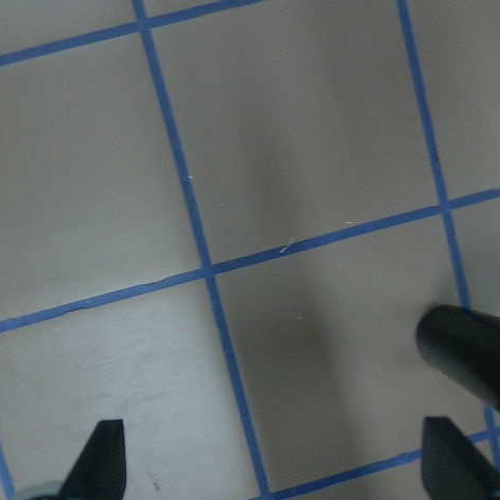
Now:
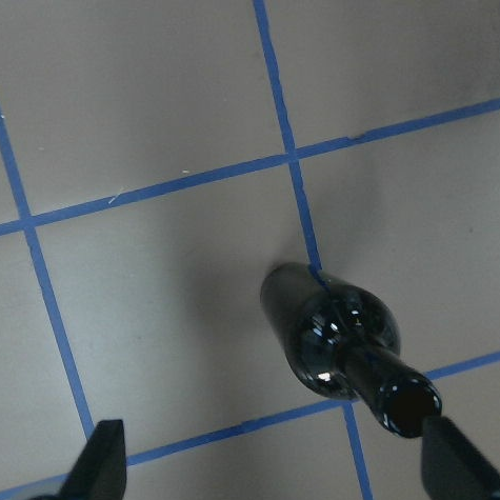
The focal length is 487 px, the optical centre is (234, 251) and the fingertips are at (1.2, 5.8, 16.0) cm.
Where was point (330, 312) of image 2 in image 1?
out of view
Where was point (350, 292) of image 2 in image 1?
out of view
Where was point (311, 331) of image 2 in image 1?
out of view
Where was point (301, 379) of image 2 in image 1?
out of view
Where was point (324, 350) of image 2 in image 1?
out of view
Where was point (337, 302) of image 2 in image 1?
out of view
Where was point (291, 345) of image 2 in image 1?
[489, 385]
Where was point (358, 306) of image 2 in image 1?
out of view
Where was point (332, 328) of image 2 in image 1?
out of view
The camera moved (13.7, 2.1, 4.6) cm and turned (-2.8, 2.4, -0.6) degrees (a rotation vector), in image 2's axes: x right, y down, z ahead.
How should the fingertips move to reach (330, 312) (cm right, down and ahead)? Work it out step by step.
In image 1: out of view, so can't triangulate
Depth by eye: about 29.5 cm
Right of the camera = (x - centre x) * depth / focal length = (330 - 234) * 29.5 / 487 = 5.8 cm
Down from the camera = (y - centre y) * depth / focal length = (312 - 251) * 29.5 / 487 = 3.7 cm
From the fingertips = (right, down, depth) - fingertips = (5.8, 3.7, 29.5) - (1.2, 5.8, 16.0) = (4.6, -2.1, 13.5) cm
Is that point where the fingertips would close? no
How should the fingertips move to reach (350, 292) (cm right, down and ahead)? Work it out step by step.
In image 1: out of view, so can't triangulate
Depth by eye: about 30.8 cm
Right of the camera = (x - centre x) * depth / focal length = (350 - 234) * 30.8 / 487 = 7.3 cm
Down from the camera = (y - centre y) * depth / focal length = (292 - 251) * 30.8 / 487 = 2.6 cm
From the fingertips = (right, down, depth) - fingertips = (7.3, 2.6, 30.8) - (1.2, 5.8, 16.0) = (6.1, -3.2, 14.8) cm
Is that point where the fingertips would close? no
